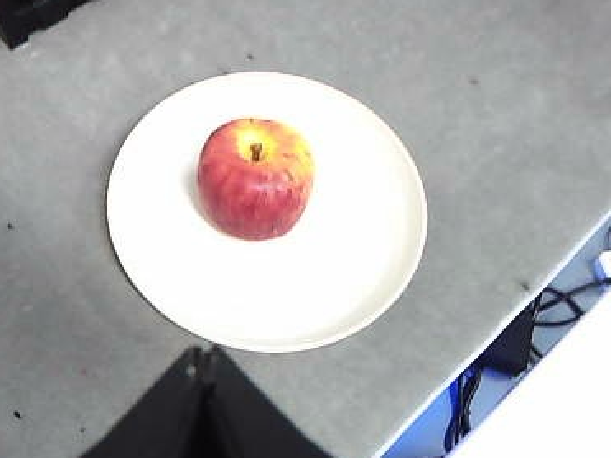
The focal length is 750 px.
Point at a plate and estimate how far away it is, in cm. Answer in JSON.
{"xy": [302, 289], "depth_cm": 46.2}
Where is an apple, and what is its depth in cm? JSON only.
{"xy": [254, 162], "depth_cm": 44.5}
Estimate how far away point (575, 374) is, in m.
0.457
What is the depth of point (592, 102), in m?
0.543
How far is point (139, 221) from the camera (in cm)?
47.9
